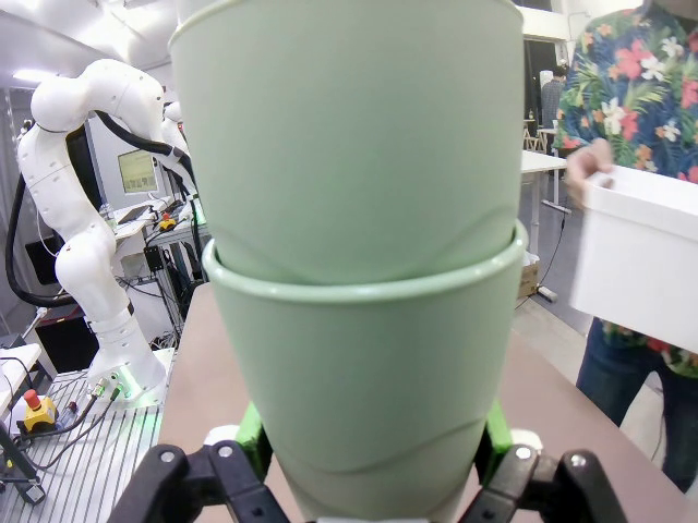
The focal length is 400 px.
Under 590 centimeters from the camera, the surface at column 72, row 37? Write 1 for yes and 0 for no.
1
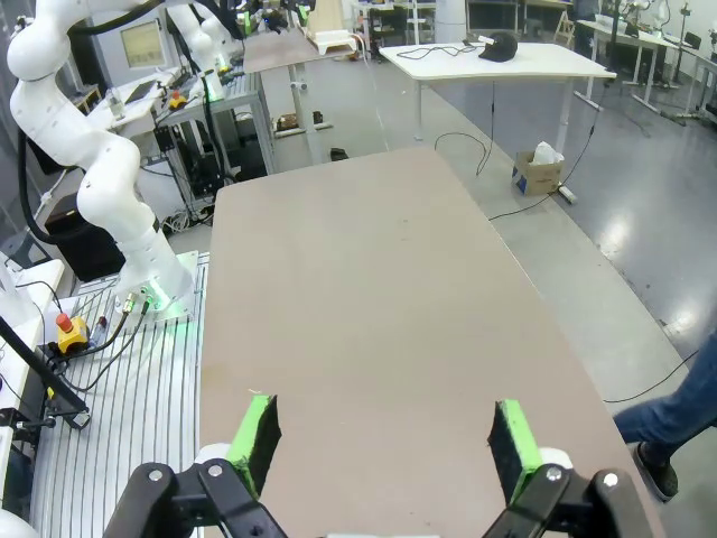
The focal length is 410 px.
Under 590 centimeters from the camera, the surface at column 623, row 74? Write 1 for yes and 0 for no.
1
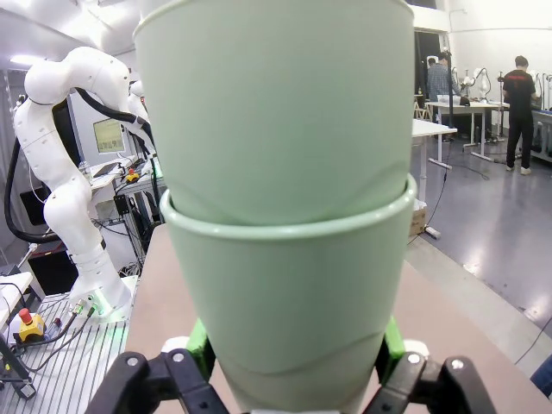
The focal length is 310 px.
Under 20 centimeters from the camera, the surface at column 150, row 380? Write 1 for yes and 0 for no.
1
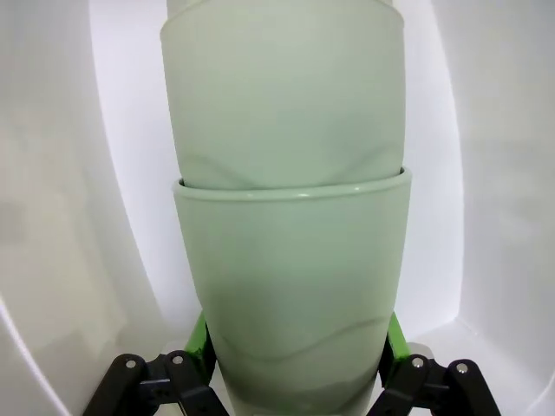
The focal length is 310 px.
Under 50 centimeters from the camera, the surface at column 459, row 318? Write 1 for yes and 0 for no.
1
